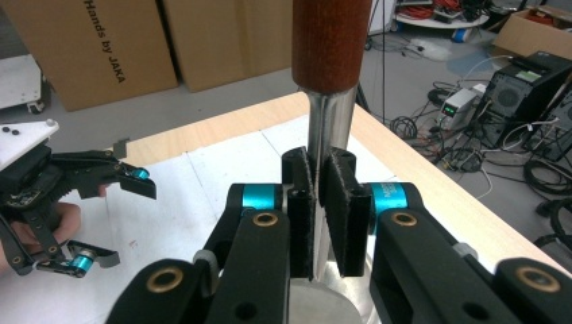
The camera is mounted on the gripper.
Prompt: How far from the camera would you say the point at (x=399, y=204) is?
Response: 8.2 centimetres.

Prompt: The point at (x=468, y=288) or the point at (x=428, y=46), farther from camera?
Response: The point at (x=428, y=46).

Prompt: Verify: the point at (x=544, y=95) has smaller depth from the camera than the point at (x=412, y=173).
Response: No.

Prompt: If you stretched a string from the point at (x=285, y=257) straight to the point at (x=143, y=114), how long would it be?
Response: 199.8 centimetres.

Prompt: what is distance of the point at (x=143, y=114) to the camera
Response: 182.1 centimetres.

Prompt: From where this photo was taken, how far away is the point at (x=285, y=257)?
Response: 5.7 centimetres.

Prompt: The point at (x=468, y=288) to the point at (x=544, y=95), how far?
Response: 169.7 centimetres.

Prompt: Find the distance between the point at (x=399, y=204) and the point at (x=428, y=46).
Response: 266.5 centimetres.

